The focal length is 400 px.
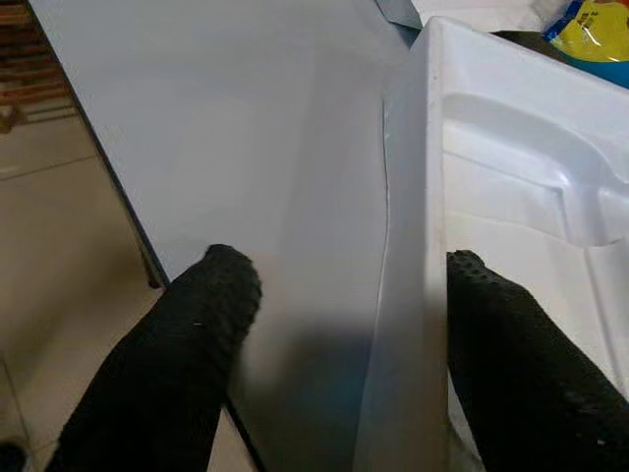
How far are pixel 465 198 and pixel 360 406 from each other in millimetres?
88

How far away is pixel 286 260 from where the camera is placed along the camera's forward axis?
0.11 meters

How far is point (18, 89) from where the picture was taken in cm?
89.4

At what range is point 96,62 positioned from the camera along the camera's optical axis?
0.13 m

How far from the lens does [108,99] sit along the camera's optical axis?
12.3 cm

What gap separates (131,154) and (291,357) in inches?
2.81

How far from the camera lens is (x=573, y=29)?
167mm

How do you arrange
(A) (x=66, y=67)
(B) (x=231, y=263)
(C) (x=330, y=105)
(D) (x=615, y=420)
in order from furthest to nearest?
(C) (x=330, y=105), (A) (x=66, y=67), (B) (x=231, y=263), (D) (x=615, y=420)

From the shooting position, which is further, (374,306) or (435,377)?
(374,306)

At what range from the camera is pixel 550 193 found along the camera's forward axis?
16.3 centimetres

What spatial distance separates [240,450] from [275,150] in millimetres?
89

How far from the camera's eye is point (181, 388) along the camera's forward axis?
0.06 meters

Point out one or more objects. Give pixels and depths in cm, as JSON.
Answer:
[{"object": "white plastic tray", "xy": [511, 236], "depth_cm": 14.8}]

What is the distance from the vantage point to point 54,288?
2.594ft

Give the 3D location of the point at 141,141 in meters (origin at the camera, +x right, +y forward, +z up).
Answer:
(-0.050, 0.117, 0.026)

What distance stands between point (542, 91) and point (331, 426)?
13.6 centimetres

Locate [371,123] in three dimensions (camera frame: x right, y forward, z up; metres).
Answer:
(0.023, 0.155, 0.041)

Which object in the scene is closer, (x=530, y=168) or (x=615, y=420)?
(x=615, y=420)
